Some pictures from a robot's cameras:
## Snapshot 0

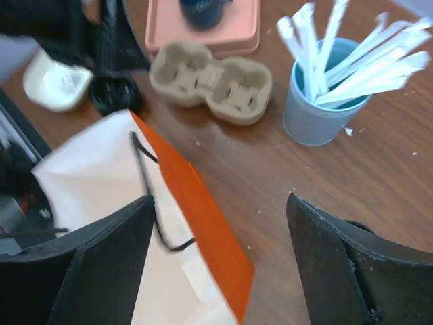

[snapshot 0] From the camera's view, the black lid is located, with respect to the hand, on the left.
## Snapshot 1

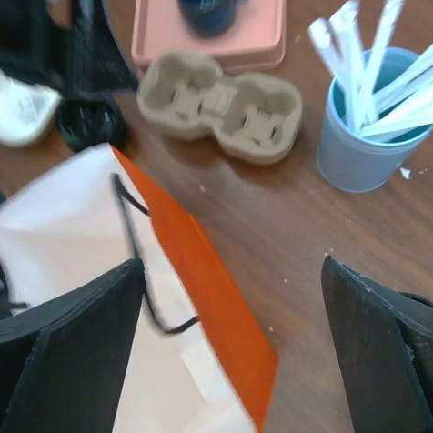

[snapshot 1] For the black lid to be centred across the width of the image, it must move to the right.
